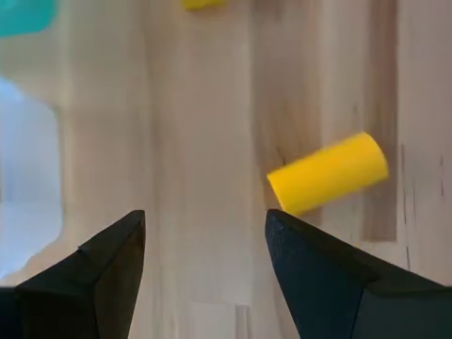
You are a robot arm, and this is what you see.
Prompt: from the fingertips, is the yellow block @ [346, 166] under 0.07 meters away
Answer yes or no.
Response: No.

